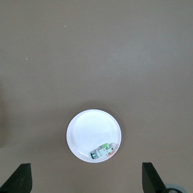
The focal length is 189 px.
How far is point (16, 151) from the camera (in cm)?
66.0
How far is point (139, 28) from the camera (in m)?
0.609
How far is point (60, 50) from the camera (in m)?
0.622
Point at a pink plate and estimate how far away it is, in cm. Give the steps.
Location: (93, 135)
Edges: (66, 136), (121, 136)
Size in pixels = 121 - 66 = 55 px
Physical size: about 18.6 cm
Depth = focal length * physical size / size in pixels = 189 * 18.6 / 55 = 63.9 cm
